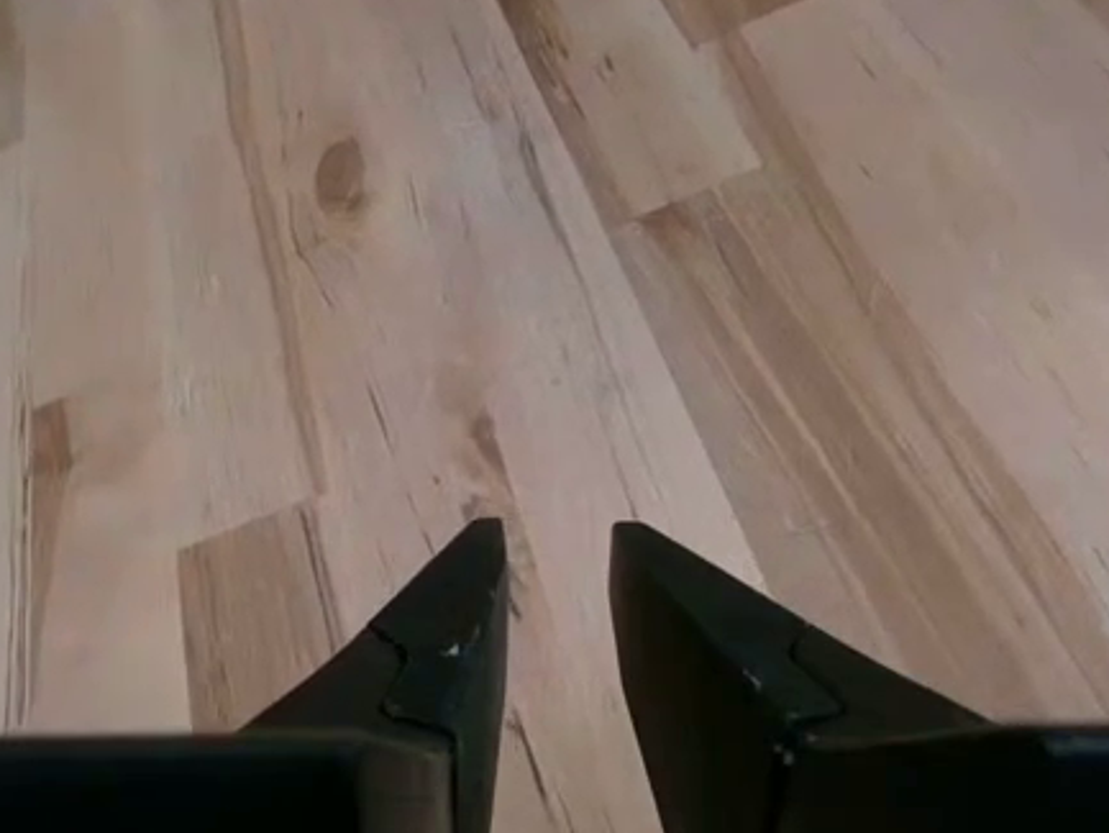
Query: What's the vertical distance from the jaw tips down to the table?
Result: 7.3 centimeters
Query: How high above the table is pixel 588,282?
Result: 0.0 centimeters
